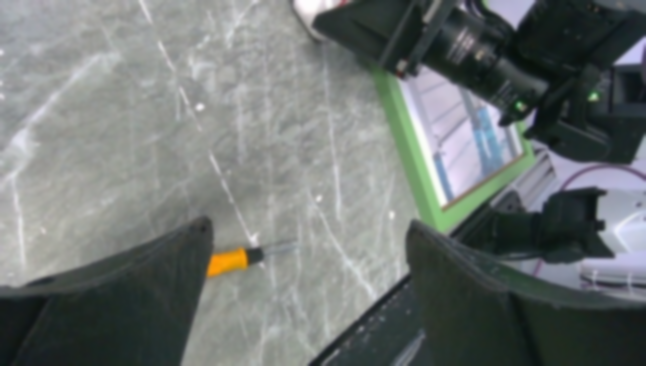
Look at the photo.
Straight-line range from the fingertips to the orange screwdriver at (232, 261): 13.9 cm.
